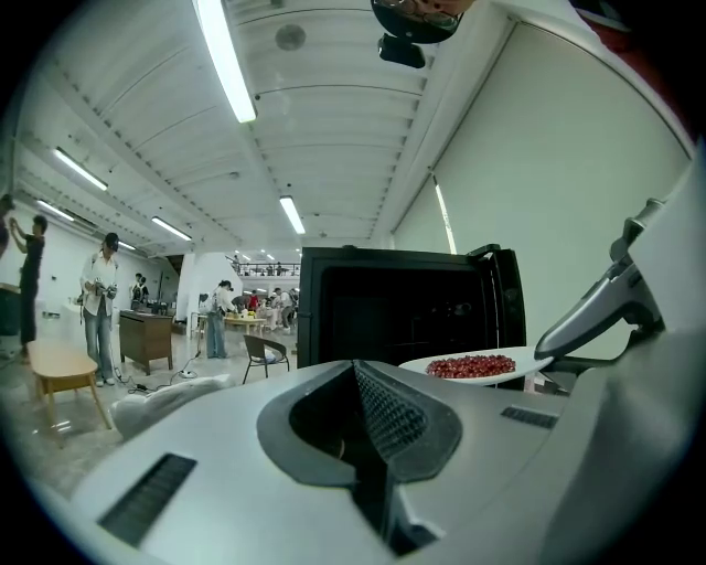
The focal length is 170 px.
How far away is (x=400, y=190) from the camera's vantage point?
2440mm

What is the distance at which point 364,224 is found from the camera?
390.9 centimetres

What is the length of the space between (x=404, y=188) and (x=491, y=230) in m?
1.584

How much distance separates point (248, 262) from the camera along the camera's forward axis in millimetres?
4489

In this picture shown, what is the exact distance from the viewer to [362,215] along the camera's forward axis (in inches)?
140.38

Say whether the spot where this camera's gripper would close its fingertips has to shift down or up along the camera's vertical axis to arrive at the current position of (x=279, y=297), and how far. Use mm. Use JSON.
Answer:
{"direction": "down", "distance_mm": 363}

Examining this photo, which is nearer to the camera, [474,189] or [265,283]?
[474,189]

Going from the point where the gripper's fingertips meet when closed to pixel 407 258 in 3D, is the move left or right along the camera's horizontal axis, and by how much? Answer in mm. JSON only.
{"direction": "right", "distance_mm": 108}

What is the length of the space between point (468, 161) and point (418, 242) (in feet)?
4.697

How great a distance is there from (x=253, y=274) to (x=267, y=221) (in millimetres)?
1715

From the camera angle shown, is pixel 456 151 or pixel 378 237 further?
pixel 378 237

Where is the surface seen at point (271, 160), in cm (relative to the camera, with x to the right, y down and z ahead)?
(-123.9, -184.6, 204.9)

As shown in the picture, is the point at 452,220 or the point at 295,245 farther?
the point at 295,245

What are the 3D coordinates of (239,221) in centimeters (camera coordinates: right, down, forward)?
(-274.1, -146.4, 343.4)

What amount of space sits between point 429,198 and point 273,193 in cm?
267.3

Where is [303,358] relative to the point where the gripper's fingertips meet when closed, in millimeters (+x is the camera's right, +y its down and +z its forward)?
(-92, 76, 151)

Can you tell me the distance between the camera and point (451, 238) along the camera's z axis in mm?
1789

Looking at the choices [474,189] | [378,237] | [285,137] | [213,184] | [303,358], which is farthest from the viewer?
[378,237]

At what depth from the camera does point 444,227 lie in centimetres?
193.3

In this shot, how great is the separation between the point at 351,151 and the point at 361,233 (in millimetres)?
2351

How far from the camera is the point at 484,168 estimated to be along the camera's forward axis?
114.3cm

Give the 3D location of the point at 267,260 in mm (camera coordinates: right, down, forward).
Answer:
(-2511, -607, 4524)

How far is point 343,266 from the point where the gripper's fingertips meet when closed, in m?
0.230

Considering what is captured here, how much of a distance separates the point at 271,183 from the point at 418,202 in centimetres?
255.7

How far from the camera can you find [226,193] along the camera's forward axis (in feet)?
8.298

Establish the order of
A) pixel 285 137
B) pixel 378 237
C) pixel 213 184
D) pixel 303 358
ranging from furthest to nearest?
pixel 378 237, pixel 213 184, pixel 285 137, pixel 303 358

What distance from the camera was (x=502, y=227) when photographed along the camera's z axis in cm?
108.4
